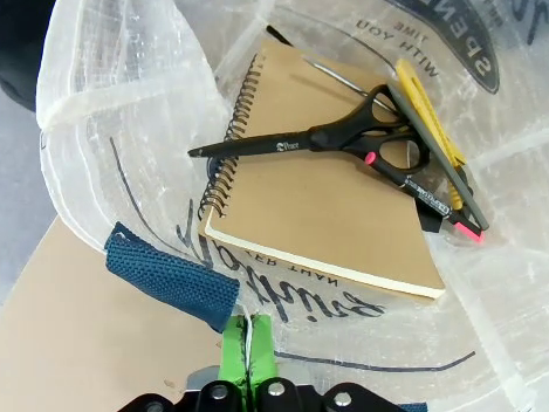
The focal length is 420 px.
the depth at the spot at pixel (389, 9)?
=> Close to 29.4 centimeters.
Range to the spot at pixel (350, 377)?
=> That's 17.5 centimeters.
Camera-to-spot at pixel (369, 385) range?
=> Around 16.9 centimeters.
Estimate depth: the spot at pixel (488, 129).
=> Roughly 29.3 centimeters.
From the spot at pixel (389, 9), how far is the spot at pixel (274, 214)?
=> They're about 18.8 centimeters apart.
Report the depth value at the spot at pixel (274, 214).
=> Depth: 23.9 centimeters.
